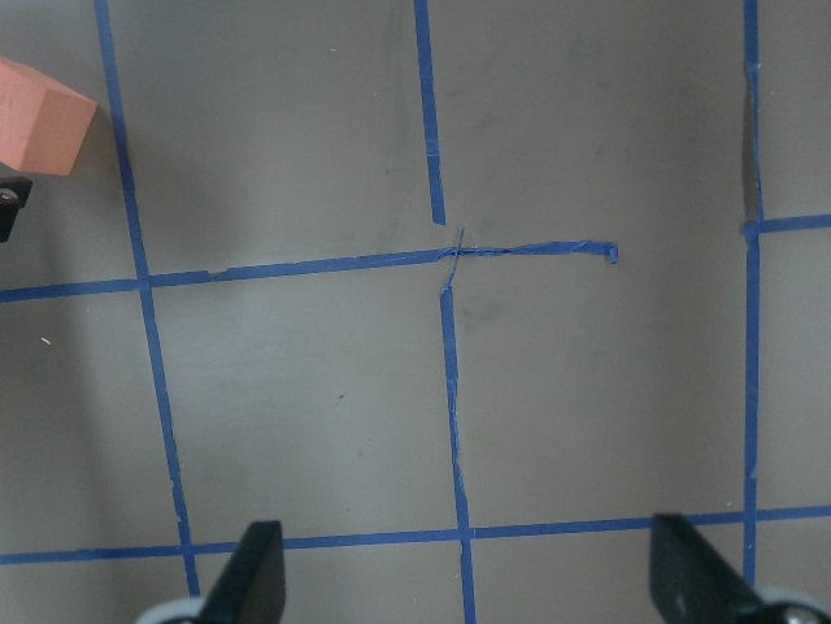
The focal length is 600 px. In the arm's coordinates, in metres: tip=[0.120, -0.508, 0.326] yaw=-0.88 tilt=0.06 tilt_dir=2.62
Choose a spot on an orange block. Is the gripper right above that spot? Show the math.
Orange block: pixel (44, 117)
Spot straight below the gripper: (459, 336)
Gap right in the picture ≈ -0.289 m
Gap up in the picture ≈ 0.168 m
Picture right, in the arm's axes = (cos(yaw), sin(yaw)) = (cos(-0.88), sin(-0.88)) = (0.637, -0.771)
Picture up, in the arm's axes = (-sin(yaw), cos(yaw)) = (0.771, 0.637)
Move = gap right · picture right + gap up · picture up = -0.289 · (0.637, -0.771) + 0.168 · (0.771, 0.637) = (-0.055, 0.330) m
Goal = tip + move = (0.120, -0.508) + (-0.055, 0.330) = (0.065, -0.178) m
Length of the move = √((-0.055)² + 0.330²) = 0.335 m
Lined up (within 0.02 m)? 0.335 ≥ 0.02, so no
